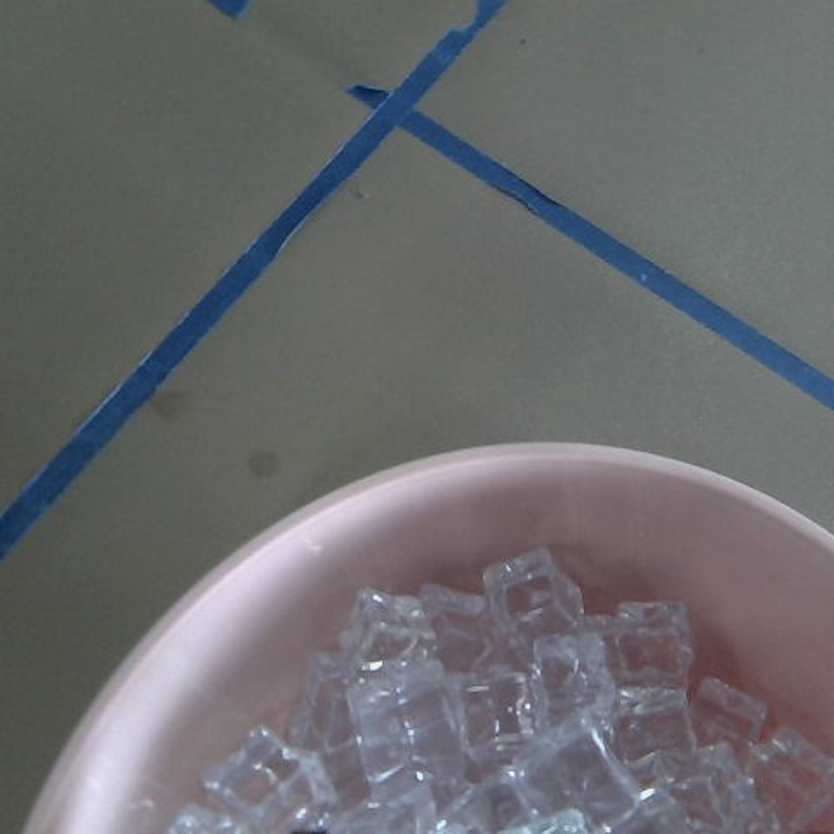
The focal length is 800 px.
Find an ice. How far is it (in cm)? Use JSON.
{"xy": [796, 781], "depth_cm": 20.8}
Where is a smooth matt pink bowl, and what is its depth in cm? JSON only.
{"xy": [796, 621], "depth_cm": 19.7}
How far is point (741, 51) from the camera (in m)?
0.33
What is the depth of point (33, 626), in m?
0.24
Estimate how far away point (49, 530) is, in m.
0.25
